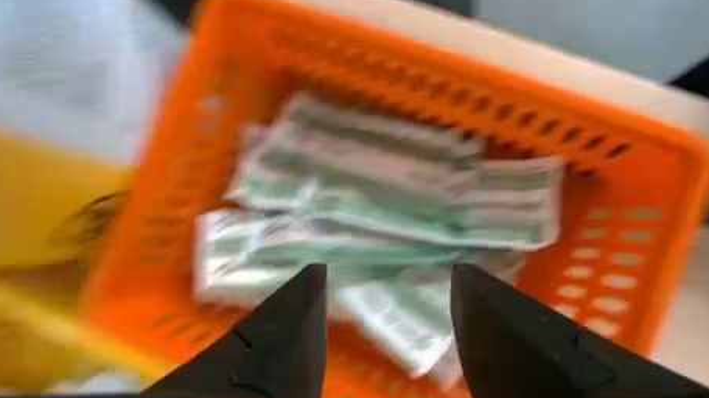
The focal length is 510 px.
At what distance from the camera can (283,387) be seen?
0.06 meters

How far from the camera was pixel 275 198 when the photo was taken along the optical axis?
0.17m

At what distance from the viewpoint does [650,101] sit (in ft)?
0.61

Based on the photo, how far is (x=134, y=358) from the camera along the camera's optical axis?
14.6 cm

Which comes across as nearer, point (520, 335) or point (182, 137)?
point (520, 335)

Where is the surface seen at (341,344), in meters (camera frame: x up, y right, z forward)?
(-0.053, -0.005, 0.185)

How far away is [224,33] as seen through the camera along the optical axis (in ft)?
0.52

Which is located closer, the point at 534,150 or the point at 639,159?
the point at 639,159

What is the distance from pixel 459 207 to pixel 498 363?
0.09 metres

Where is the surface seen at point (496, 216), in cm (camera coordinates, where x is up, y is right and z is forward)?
(-0.6, 4.5, 16.2)

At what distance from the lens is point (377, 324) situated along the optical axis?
15.7cm

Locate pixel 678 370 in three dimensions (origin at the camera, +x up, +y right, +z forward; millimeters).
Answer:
(-61, 114, 178)

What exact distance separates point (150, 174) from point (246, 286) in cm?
4.8

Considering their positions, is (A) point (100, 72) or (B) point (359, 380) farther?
(B) point (359, 380)

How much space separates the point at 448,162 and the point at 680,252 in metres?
0.07

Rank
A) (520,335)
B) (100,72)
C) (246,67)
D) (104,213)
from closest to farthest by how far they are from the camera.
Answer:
(520,335) < (100,72) < (104,213) < (246,67)

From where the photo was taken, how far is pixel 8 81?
10.1cm

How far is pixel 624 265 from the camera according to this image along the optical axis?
5.76 inches

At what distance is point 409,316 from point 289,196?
0.06 meters

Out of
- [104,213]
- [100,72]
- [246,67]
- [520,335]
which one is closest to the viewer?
[520,335]

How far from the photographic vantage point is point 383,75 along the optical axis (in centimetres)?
16.4

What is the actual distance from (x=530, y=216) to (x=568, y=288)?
35 mm

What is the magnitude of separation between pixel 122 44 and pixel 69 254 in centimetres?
6.8
